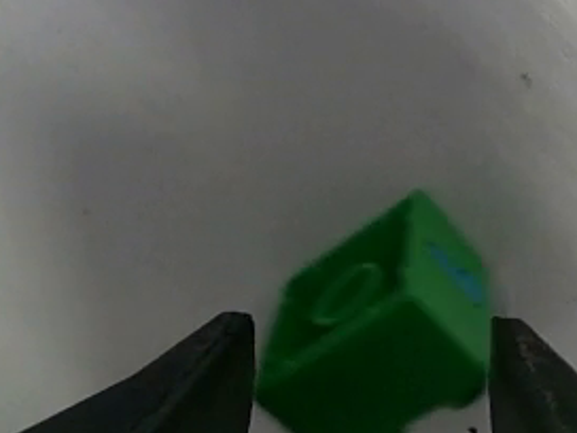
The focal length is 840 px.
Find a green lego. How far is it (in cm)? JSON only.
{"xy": [378, 340], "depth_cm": 11.9}
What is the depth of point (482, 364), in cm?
12.2
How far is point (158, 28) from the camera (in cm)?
12.8
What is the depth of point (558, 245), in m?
0.143
